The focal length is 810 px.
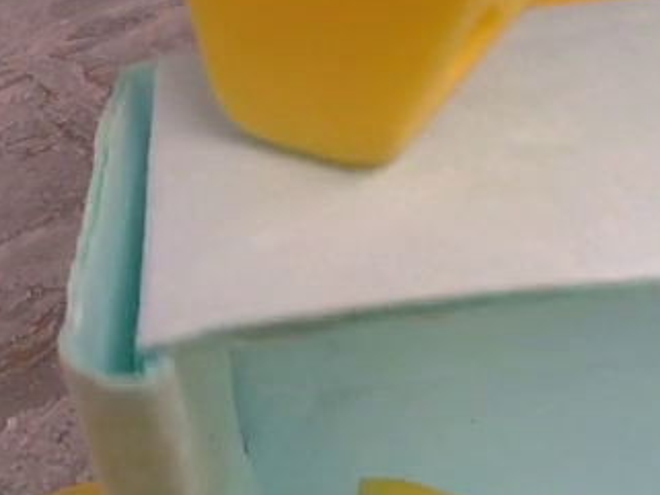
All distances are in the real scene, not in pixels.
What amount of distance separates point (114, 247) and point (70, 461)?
117 millimetres

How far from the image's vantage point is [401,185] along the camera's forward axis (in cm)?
6.4

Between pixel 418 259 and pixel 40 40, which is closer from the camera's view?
pixel 418 259

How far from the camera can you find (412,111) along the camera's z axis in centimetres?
6.1

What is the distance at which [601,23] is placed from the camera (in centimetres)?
7.9

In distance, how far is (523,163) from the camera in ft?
0.21

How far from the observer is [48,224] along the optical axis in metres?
0.23

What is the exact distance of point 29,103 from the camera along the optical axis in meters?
0.29

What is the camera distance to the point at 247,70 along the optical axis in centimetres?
6.3

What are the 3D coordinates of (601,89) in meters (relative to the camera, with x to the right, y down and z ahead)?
(0.023, -0.014, 0.071)

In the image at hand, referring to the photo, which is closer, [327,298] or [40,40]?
[327,298]

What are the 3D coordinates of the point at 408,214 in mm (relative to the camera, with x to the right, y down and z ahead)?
(6, -3, 62)

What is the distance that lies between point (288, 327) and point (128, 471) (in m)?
0.02

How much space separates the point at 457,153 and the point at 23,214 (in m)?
0.20

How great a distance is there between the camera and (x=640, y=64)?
0.07 metres

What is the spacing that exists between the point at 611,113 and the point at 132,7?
0.33 m

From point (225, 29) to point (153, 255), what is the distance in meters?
0.02

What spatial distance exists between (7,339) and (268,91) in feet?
0.51

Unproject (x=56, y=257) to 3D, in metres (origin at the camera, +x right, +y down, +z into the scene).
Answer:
(-0.076, 0.003, 0.218)

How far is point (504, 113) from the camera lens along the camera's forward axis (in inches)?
2.74
